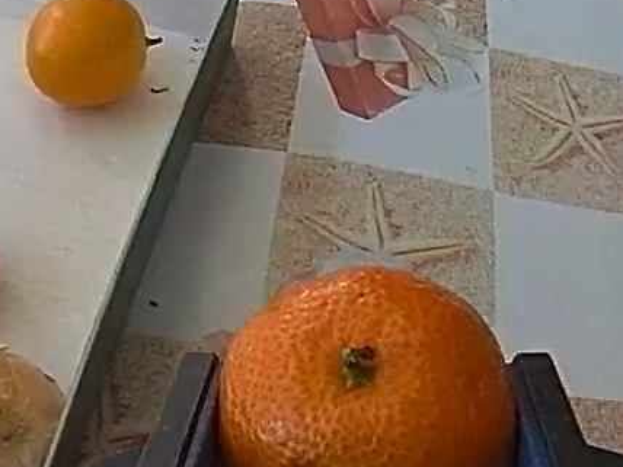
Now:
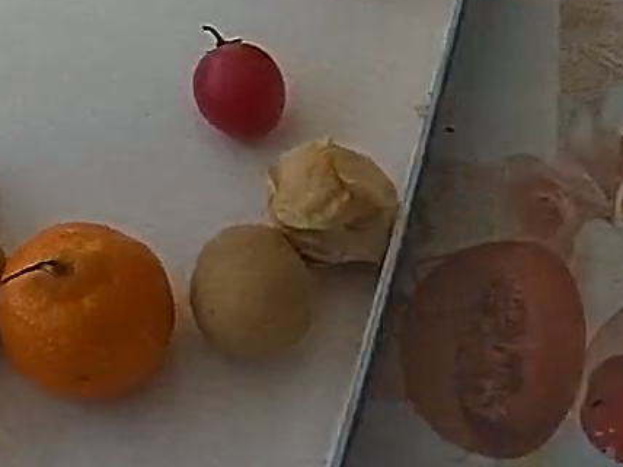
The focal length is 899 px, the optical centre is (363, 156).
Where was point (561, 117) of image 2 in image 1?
[266, 291]
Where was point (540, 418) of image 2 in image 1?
out of view
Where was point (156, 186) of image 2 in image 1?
out of view
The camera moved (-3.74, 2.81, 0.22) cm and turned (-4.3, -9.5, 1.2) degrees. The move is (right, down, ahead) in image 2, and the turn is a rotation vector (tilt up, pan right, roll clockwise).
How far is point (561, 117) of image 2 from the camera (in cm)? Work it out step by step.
Match in image 1: (266, 291)
Lens distortion: small
With the camera's turn undone = (266, 291) rotated by (4.3, 9.5, -1.2) degrees = (418, 223)
Disparity in x = 418 - 561 = -143 px
Pixels from centre = 418 - 363 = 55 px
Depth = (focal length * move right - pixels from centre * move ahead) / disparity = (899 * (-3.74) - 55 * 0.22) / (-143) = (-3362.26 - 12.1) / (-143) = -3374.36 / (-143) = 23.6 cm
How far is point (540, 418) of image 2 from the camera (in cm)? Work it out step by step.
Match in image 1: out of view, so can't triangulate
Depth by eye ~ 18.3 cm
